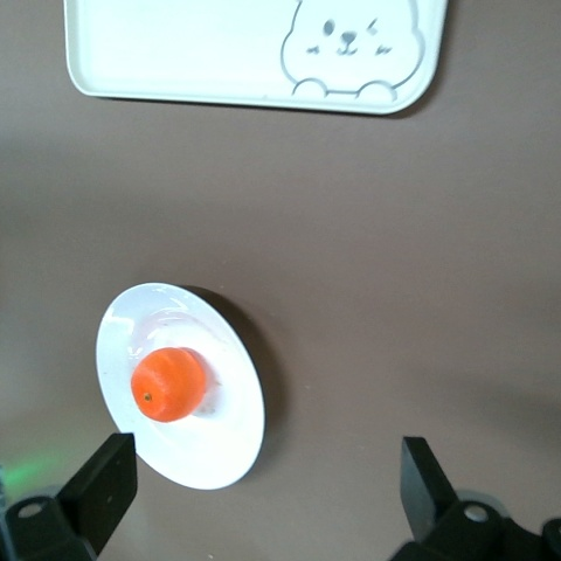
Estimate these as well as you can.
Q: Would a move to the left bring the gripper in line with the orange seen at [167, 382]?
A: yep
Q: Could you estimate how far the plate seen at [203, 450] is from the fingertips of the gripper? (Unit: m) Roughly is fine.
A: 0.35 m
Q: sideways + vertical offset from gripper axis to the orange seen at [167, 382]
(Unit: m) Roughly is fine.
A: 0.11 m to the left, then 0.07 m down
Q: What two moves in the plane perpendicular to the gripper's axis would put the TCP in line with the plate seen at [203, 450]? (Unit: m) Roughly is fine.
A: 0.09 m to the left, then 0.15 m down
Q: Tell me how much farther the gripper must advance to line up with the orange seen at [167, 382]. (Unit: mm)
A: 260 mm
